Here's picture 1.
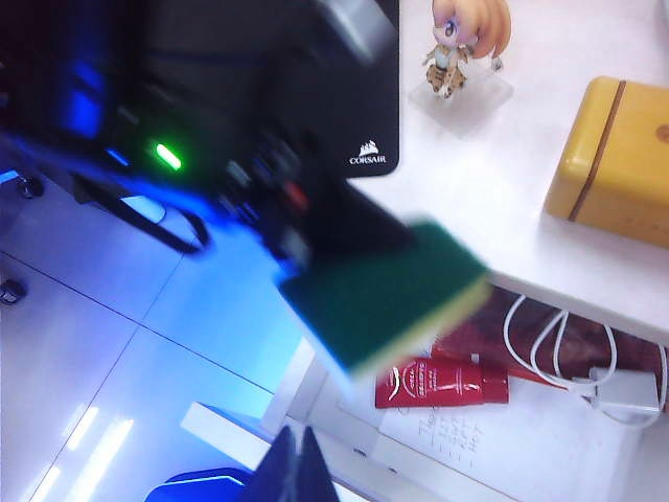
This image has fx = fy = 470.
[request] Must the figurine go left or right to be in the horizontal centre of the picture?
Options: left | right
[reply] left
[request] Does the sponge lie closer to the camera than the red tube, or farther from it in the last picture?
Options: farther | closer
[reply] closer
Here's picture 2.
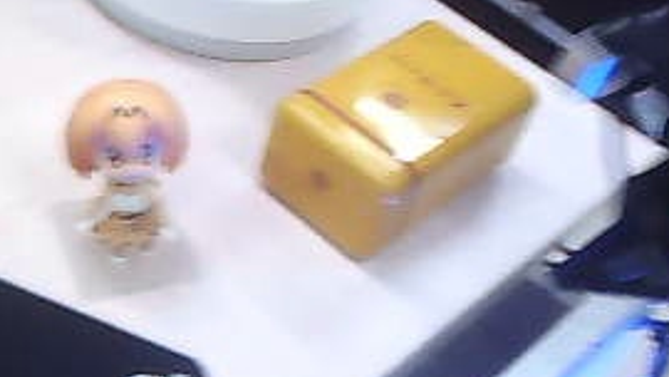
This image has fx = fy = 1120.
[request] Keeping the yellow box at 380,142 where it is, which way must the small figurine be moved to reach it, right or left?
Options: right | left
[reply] right
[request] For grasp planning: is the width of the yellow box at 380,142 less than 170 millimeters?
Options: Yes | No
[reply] Yes
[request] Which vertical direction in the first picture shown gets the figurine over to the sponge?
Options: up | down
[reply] down
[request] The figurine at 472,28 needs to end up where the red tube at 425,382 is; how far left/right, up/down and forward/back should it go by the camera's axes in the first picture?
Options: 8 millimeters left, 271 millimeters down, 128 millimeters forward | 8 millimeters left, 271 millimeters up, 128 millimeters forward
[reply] 8 millimeters left, 271 millimeters down, 128 millimeters forward
